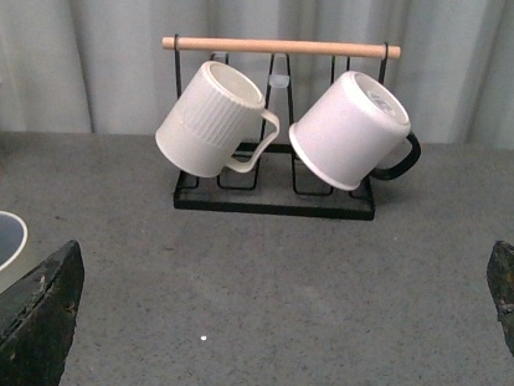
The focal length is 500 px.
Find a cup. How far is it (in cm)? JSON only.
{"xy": [219, 107], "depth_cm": 47.3}
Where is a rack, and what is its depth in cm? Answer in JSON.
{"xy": [257, 193], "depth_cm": 58.4}
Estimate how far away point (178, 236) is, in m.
0.524
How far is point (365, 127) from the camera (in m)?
0.456
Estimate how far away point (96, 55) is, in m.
0.665
